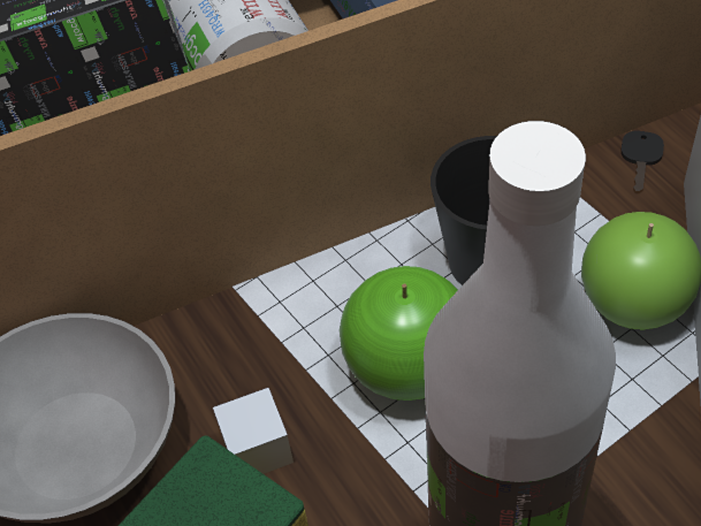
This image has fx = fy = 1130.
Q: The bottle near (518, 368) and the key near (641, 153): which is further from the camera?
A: the key
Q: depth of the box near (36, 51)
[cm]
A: 65.9 cm
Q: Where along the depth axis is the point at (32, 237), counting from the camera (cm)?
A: 60.9 cm
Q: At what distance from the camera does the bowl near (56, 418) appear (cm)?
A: 65.7 cm
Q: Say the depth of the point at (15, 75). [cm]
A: 66.5 cm
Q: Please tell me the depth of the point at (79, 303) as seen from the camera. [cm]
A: 66.2 cm
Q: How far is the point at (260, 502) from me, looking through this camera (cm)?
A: 57.5 cm
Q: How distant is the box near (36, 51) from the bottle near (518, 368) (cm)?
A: 38.3 cm
